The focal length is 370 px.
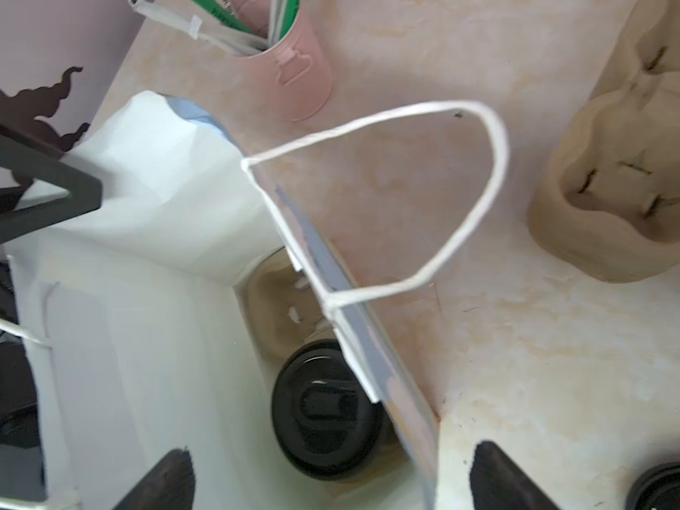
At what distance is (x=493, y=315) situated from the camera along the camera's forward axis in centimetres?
36.6

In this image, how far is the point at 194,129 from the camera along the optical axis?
199mm

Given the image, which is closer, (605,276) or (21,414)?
(605,276)

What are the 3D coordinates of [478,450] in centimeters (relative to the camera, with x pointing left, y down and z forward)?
(-3.4, 4.6, 9.4)

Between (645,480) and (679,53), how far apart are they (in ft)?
1.018

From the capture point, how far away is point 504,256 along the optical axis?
37.4 centimetres

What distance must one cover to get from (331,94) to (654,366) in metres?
0.419

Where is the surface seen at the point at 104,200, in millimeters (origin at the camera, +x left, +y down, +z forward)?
(139, -30, 217)

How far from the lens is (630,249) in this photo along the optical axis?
24.5 centimetres

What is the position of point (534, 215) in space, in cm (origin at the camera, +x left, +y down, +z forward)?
(-15.9, -3.0, 31.0)

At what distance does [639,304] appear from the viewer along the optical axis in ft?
1.100

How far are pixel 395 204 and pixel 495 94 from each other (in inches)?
6.15

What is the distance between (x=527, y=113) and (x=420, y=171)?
12.2 cm

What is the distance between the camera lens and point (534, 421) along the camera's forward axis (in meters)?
0.339

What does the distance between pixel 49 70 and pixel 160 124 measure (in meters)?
0.561

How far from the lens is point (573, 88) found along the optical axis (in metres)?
0.390

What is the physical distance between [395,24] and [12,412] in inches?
21.88

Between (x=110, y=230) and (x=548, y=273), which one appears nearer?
(x=110, y=230)

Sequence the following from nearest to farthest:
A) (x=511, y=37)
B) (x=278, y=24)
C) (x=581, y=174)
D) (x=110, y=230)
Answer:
(x=110, y=230) → (x=581, y=174) → (x=278, y=24) → (x=511, y=37)

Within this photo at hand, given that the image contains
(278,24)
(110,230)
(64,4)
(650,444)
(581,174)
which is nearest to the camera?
(110,230)

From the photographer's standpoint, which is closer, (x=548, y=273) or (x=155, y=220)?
(x=155, y=220)

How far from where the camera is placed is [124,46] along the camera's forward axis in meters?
0.652

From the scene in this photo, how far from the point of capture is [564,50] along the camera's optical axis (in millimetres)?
401
